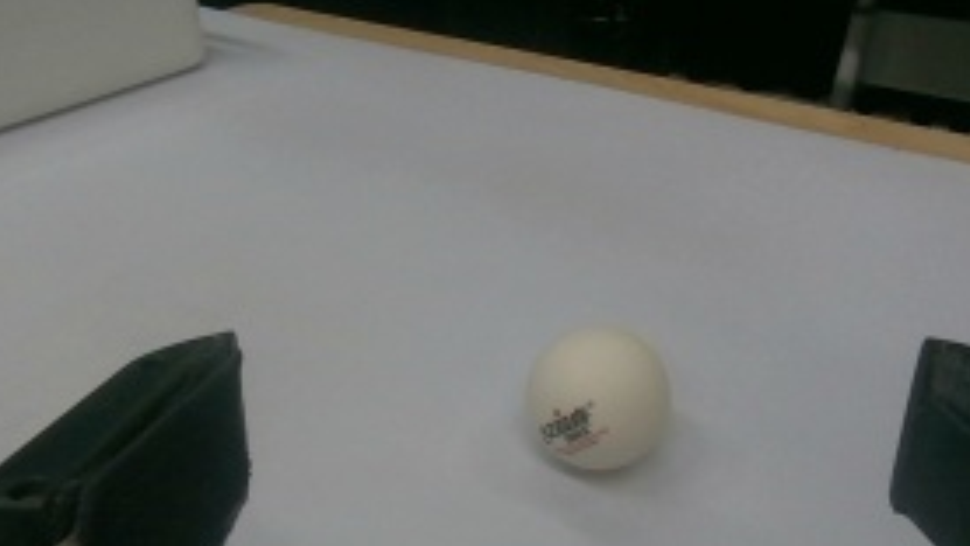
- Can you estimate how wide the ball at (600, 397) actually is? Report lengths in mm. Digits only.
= 38
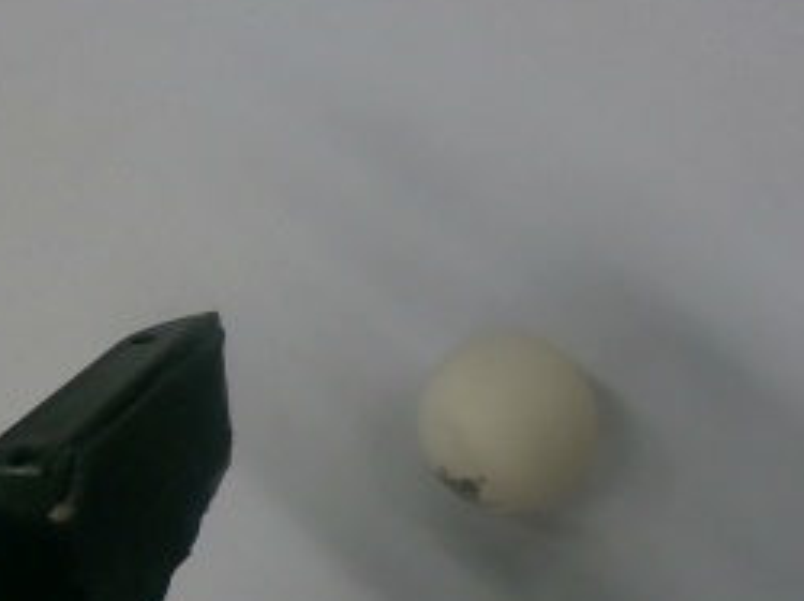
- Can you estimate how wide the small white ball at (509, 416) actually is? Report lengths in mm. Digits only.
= 39
